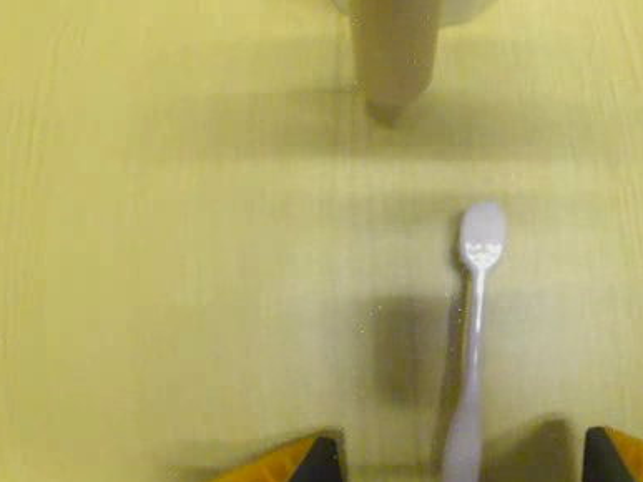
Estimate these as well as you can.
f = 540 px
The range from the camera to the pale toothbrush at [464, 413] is 14.3 centimeters.
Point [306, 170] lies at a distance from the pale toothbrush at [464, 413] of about 9.8 centimeters.
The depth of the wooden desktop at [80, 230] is 17.7 centimeters.
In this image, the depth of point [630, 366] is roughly 14.5 centimeters.
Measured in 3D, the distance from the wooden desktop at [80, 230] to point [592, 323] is 17.7 centimeters.
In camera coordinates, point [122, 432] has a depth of 16.3 centimeters.
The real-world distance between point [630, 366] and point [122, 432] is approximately 17.1 centimeters.
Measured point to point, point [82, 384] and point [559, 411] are 15.9 centimeters apart.
